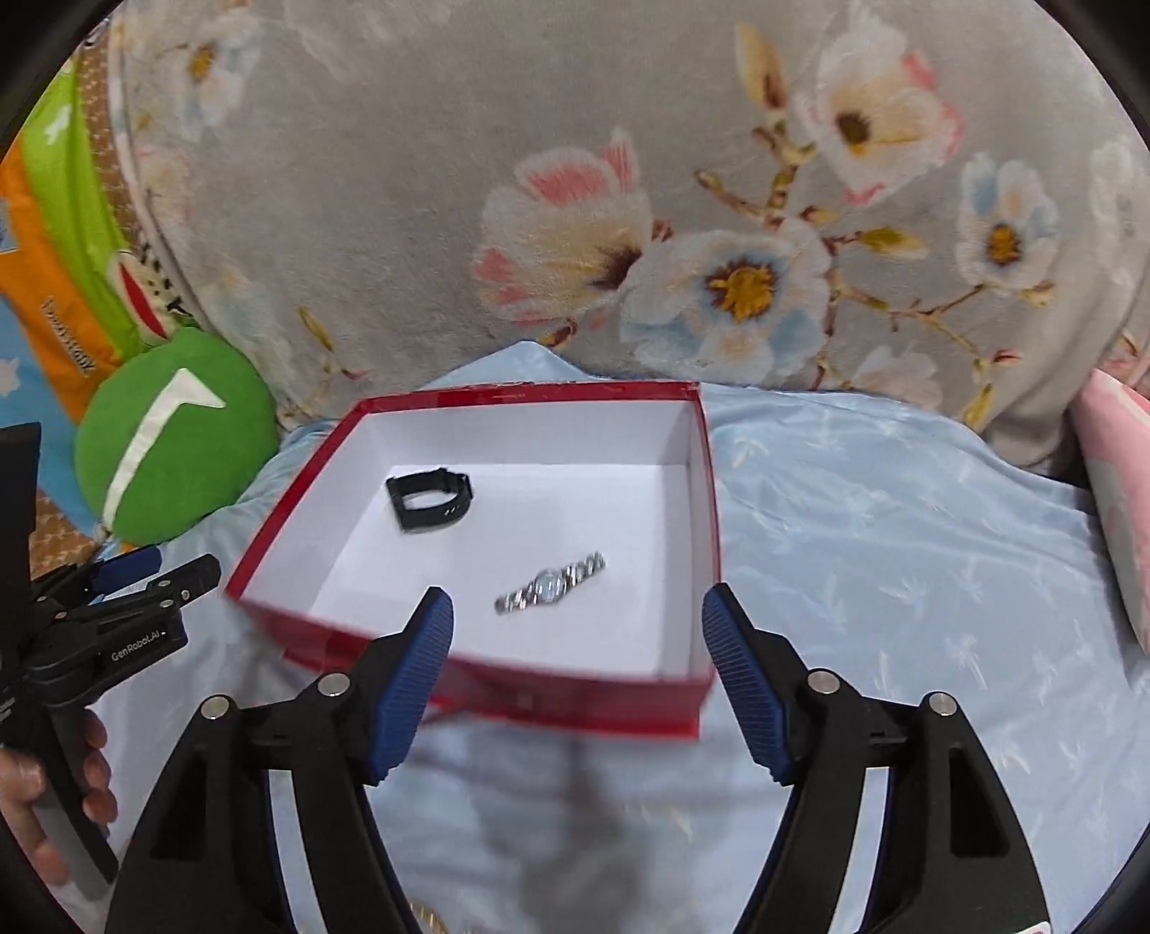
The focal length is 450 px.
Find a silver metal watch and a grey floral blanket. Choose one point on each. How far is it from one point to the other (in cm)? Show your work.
Silver metal watch: at (550, 590), depth ~ 32.3 cm
Grey floral blanket: at (648, 215), depth ~ 33.1 cm
Difference across the image ~ 32.0 cm
Depth difference = 33.1 - 32.3 = 0.8 cm
Total distance = sqrt(difference across the image**2 + depth difference**2) = sqrt(32.0**2 + 0.8**2) = 32.0 cm
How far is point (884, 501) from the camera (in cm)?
33.6
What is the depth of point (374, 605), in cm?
33.0
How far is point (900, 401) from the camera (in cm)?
41.8
